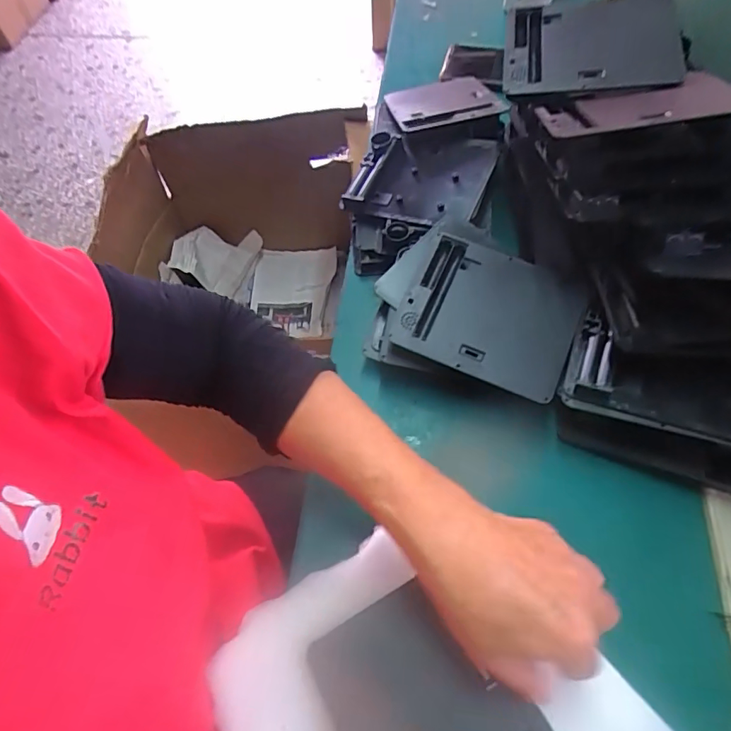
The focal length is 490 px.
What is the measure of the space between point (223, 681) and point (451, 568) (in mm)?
187

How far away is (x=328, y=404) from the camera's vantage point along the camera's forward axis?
305mm

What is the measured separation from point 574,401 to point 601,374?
0.093ft

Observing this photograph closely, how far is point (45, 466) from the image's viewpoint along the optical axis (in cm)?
22.8

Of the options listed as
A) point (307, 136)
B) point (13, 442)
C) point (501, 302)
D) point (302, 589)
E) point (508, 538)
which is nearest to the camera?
point (13, 442)

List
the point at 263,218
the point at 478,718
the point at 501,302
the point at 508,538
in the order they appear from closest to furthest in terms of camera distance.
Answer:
the point at 508,538 < the point at 478,718 < the point at 501,302 < the point at 263,218

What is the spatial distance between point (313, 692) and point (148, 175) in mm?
858

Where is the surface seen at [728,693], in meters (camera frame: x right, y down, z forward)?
(0.232, 0.210, 0.315)

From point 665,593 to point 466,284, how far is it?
27.2 cm

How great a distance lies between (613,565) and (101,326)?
1.253 ft

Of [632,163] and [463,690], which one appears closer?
[463,690]

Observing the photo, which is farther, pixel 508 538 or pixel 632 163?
pixel 632 163

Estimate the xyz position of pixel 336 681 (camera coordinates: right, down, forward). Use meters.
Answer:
(-0.019, 0.204, 0.319)

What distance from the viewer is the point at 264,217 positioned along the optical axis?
1.050m

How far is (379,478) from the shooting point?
0.893 ft

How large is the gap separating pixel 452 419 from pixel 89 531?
0.900ft

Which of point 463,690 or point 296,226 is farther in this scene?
point 296,226

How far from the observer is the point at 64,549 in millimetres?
235

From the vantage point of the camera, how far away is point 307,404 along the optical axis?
303 millimetres

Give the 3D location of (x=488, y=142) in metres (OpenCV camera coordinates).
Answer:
(0.126, -0.229, 0.505)

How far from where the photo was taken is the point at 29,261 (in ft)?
0.759

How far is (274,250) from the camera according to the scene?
1.136 m

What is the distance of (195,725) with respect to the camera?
28.6 centimetres
